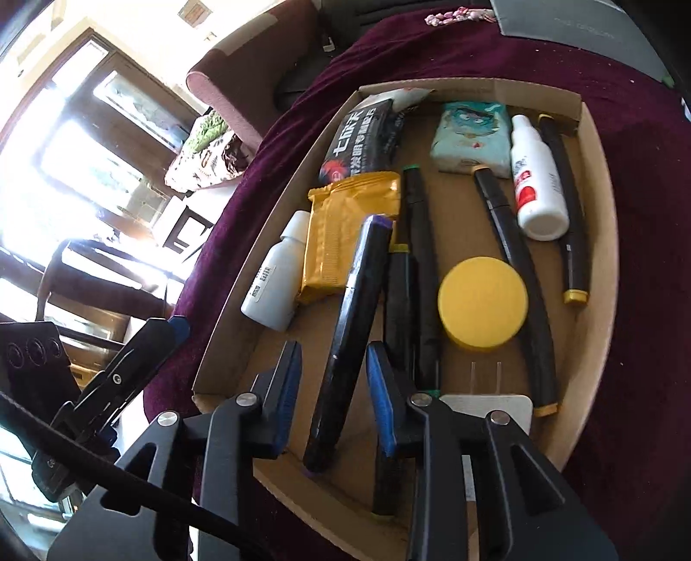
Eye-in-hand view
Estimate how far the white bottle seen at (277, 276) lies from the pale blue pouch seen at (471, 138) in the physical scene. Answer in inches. The estimated distance from the white bottle seen at (277, 276) to the pale blue pouch seen at (471, 138) is 5.8 inches.
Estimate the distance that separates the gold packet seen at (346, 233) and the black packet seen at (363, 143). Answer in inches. Straight-line distance, the gold packet seen at (346, 233) to the black packet seen at (363, 143): 2.5 inches.
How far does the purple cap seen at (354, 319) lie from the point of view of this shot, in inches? The depth of the purple cap seen at (354, 319) is 4.2 inches.
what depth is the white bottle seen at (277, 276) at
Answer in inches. The white bottle seen at (277, 276) is at a depth of 5.8 inches.
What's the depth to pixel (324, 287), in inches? The scene depth at pixel (324, 287) is 5.4 inches.
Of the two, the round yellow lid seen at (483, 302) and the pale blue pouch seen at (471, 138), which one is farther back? Of the pair the round yellow lid seen at (483, 302) and the pale blue pouch seen at (471, 138), the one farther out is the pale blue pouch.
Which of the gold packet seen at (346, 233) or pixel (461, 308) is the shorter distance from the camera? The gold packet seen at (346, 233) and pixel (461, 308) differ in depth, and the closer of them is pixel (461, 308).
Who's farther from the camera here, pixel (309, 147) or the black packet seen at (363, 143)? Of pixel (309, 147) and the black packet seen at (363, 143), the one with the larger depth is pixel (309, 147).
